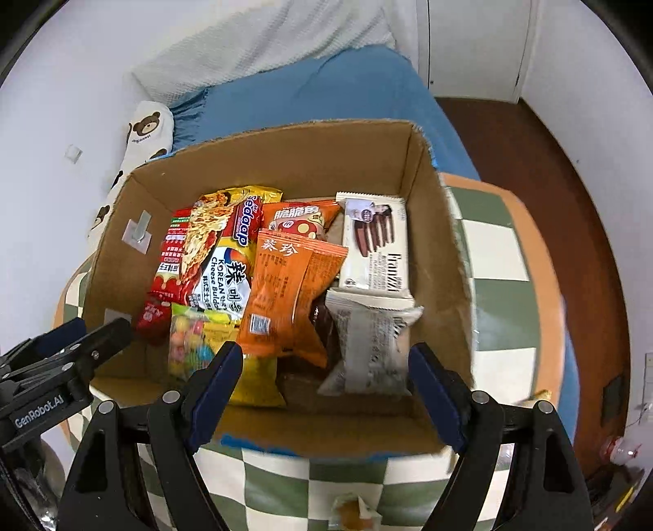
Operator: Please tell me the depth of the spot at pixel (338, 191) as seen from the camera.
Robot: Around 10.1 in.
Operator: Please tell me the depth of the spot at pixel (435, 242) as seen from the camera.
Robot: Around 7.0 in.
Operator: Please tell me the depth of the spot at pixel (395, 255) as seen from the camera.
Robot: Around 8.9 in.
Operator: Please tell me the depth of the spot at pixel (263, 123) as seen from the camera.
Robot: Around 33.9 in.
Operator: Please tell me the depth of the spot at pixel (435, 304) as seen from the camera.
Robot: Around 7.0 in.
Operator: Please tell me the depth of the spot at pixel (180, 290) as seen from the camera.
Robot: Around 10.5 in.
